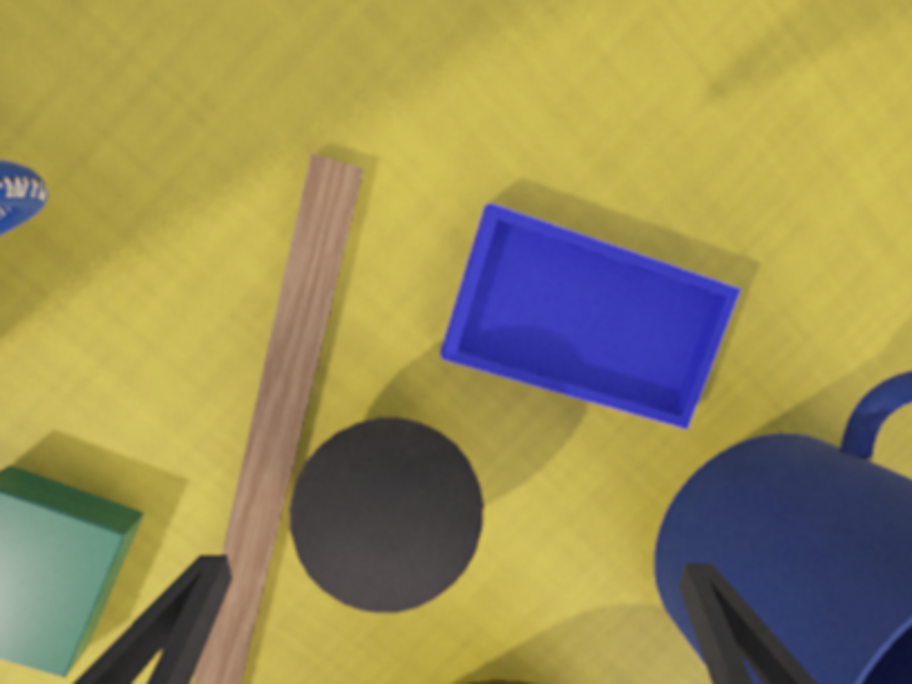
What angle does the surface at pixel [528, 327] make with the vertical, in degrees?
Approximately 90 deg.
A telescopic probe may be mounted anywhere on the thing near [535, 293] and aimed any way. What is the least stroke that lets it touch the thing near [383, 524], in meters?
Approximately 0.021 m.
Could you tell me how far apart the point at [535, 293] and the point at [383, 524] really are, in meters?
Approximately 0.090 m.
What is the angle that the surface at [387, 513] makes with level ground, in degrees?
Approximately 23 deg.
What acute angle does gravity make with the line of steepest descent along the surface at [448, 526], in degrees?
Approximately 54 deg.
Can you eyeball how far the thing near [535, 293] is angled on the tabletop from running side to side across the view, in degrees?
Approximately 17 deg.
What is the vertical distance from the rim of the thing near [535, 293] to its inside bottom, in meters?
Approximately 0.008 m.
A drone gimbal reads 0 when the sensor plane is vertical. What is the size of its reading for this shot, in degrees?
Approximately 80 deg.
